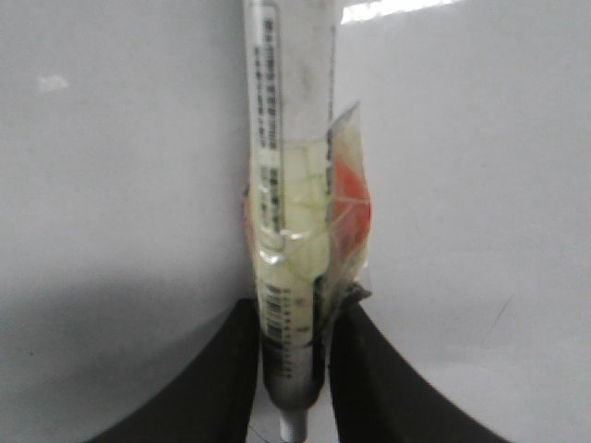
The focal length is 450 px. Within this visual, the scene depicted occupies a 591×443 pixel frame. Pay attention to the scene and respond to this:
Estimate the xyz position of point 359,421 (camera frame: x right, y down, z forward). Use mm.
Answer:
(14, 48, 100)

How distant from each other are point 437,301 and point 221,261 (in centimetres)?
5.9

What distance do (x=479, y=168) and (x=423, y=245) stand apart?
0.077 ft

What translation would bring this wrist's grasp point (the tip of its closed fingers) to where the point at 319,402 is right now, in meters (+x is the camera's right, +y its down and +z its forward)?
(0.007, 0.025, 0.017)

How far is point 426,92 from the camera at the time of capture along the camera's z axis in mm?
104

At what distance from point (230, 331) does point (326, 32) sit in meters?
0.064

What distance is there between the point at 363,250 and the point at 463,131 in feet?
0.120

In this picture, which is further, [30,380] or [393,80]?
[30,380]

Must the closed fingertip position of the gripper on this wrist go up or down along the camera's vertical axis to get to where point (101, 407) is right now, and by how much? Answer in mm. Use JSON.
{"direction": "down", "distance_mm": 25}

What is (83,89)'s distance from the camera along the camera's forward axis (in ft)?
0.326

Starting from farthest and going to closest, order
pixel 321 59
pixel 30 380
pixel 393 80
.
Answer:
pixel 30 380
pixel 393 80
pixel 321 59

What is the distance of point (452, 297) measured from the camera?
124mm

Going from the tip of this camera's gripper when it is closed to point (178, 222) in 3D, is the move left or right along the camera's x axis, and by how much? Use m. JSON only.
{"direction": "left", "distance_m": 0.028}

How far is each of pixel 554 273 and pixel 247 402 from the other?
0.087 meters

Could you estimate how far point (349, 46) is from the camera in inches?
3.90

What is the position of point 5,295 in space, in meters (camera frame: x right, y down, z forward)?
(-0.074, 0.023, 0.116)

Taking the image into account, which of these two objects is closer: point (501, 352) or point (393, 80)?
point (393, 80)

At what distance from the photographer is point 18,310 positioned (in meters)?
0.118

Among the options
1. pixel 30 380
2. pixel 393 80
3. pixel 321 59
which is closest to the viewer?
pixel 321 59

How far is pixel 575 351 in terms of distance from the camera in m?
0.133

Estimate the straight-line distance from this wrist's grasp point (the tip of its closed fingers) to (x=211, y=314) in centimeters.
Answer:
2.3

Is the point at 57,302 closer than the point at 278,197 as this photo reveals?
No

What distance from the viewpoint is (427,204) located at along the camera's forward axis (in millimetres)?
114

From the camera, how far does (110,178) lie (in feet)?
0.350

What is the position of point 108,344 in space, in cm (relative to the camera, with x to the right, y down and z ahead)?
(-5.0, 3.8, 12.3)

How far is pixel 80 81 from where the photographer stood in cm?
9.9

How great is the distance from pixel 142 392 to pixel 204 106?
0.195 ft
